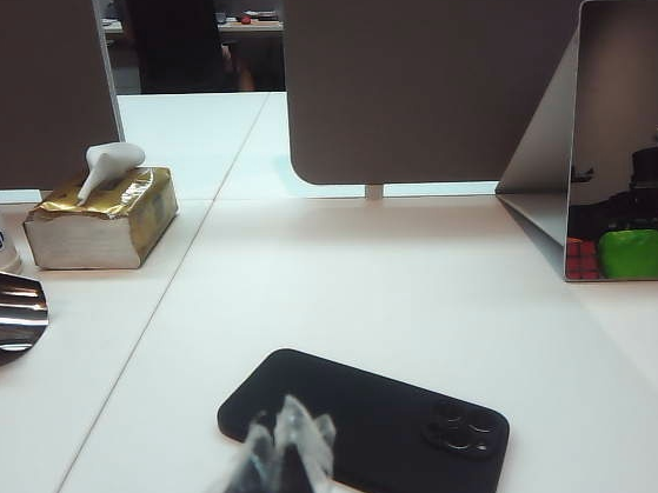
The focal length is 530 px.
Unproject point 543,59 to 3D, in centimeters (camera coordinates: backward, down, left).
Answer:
(-57.8, -20.1, -23.0)

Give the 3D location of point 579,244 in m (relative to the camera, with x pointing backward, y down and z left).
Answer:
(-0.465, -0.002, -0.216)

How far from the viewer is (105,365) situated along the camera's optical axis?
1.255ft

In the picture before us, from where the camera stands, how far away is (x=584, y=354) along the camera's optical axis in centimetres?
38.1

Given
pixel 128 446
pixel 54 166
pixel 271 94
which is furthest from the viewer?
pixel 271 94

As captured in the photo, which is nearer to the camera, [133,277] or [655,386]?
[655,386]

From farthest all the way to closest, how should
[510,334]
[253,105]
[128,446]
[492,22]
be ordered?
[253,105]
[492,22]
[510,334]
[128,446]

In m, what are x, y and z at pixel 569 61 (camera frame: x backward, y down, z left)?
(-0.450, -0.155, -0.201)

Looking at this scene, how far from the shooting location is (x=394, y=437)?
303 mm

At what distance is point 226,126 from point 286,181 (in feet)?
1.114

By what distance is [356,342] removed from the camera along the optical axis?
1.308 ft

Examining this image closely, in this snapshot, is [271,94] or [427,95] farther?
[271,94]

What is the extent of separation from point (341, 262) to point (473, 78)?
0.846 feet

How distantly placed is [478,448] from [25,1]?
1.965 ft

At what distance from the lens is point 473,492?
0.270 meters

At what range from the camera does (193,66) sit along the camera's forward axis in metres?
2.472

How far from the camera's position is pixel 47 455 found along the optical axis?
1.014ft

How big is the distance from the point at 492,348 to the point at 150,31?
2.409 metres

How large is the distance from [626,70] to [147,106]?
100.4 centimetres

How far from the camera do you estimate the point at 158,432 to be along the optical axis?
323mm

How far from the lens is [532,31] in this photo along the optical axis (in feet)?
1.855

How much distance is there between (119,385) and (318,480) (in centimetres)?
15.9

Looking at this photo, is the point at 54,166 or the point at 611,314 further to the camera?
the point at 54,166
